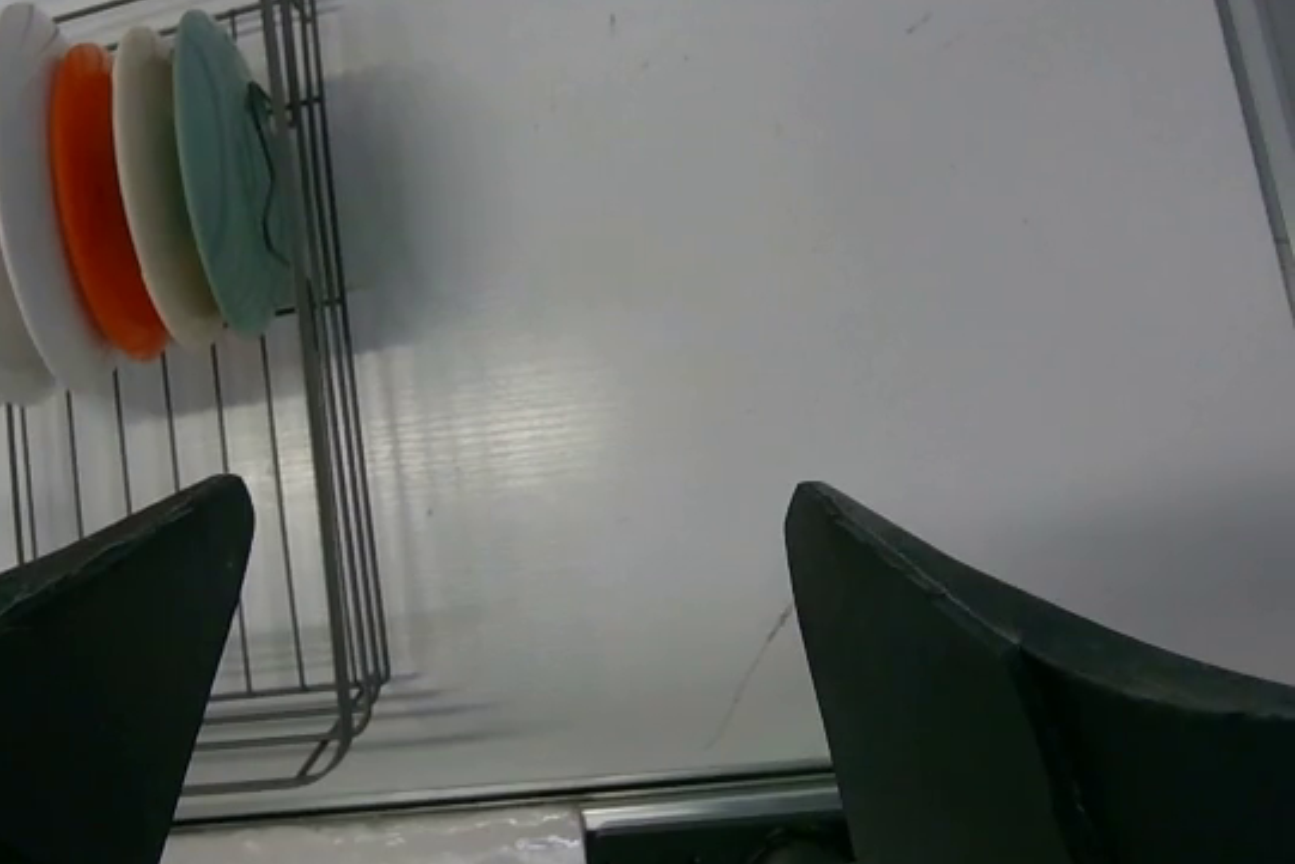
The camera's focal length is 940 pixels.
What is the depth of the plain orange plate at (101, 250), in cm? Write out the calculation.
True size ≈ 13.1 cm
Opposite edges: (66, 55), (129, 355)
Size in the image = √((129 - 66)² + (355 - 55)²) = 307 px
Depth = focal length · true size / size in the image = 940 · 13.1 / 307 = 40.1 cm
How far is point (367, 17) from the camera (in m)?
0.50
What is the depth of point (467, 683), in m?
0.47
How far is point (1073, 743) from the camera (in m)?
0.07
